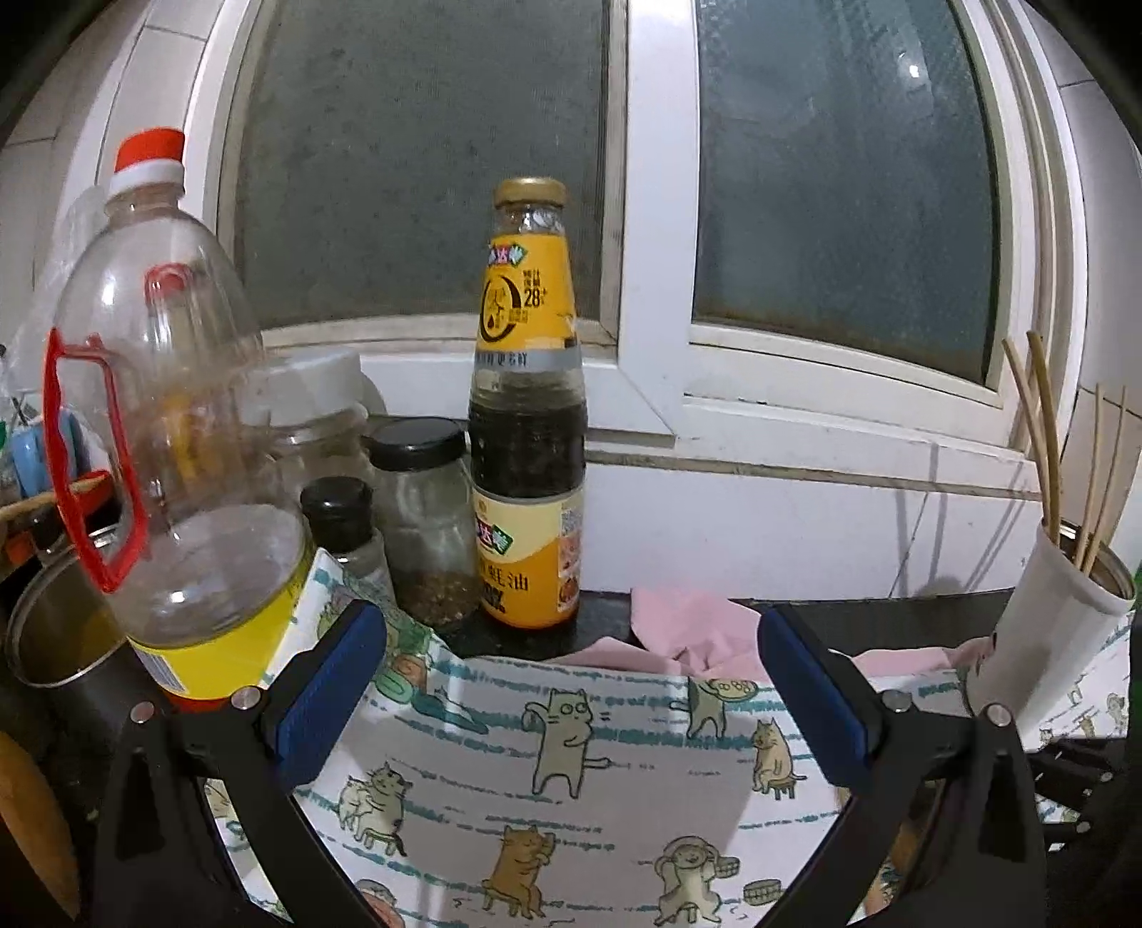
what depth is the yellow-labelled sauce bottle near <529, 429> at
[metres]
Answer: It's 0.199 metres away.
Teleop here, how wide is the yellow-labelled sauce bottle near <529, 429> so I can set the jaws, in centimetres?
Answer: Looks like 5.6 centimetres.
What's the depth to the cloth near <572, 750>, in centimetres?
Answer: It's roughly 17.0 centimetres from the lens.
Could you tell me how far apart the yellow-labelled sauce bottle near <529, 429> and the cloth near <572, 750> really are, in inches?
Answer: About 5.9 inches.
